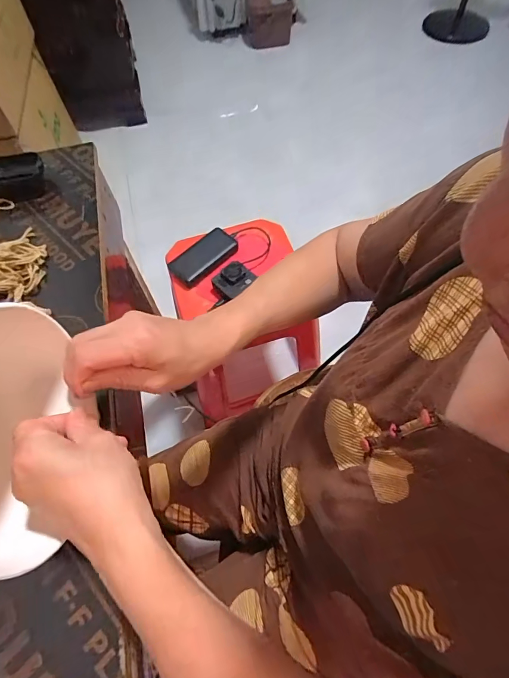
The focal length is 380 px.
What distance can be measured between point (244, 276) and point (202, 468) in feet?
1.322

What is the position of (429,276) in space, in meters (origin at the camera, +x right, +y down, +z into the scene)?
(0.133, -0.048, 0.287)

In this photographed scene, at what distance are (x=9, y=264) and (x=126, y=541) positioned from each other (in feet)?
1.043

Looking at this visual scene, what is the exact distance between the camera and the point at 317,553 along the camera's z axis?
1.180ft

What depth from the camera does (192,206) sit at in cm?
221.3

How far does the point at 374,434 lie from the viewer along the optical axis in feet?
0.977

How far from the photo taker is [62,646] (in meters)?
0.254

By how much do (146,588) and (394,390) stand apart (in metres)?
0.209

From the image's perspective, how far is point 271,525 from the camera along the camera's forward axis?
0.483 metres

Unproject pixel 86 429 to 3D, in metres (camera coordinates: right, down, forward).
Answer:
(-0.121, 0.065, 0.271)

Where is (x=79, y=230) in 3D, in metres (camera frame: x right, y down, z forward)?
(-0.205, -0.127, 0.442)

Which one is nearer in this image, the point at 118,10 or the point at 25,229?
the point at 25,229

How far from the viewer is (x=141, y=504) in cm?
24.3

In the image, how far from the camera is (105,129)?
1.831 metres

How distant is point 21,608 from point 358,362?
31.0 centimetres

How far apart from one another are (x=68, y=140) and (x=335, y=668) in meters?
1.815

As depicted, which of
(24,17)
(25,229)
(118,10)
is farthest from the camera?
(118,10)

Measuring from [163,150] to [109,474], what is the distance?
2.027m

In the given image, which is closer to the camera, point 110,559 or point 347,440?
point 110,559

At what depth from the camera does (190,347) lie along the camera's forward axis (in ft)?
1.032

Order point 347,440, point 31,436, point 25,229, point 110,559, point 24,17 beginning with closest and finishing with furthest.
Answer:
point 110,559, point 31,436, point 347,440, point 25,229, point 24,17

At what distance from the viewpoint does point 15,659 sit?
0.252 meters

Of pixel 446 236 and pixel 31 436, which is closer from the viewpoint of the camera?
pixel 31 436
